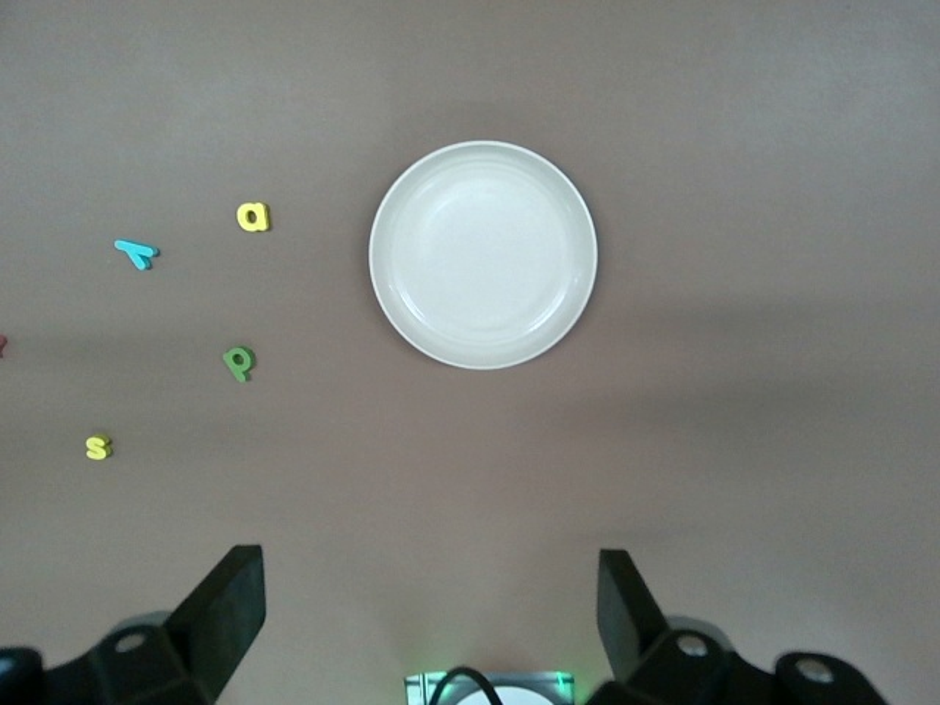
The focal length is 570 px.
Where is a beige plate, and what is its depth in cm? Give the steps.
Pixel: (483, 254)
Edge pixels: (367, 256), (598, 256)
Size in pixels = 598 − 367 = 231 px
Real size ≈ 20.1 cm
Depth = focal length × real size / size in pixels = 570 × 20.1 / 231 = 49.6 cm
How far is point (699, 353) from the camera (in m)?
0.539
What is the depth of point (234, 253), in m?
0.521
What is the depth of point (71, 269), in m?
0.527
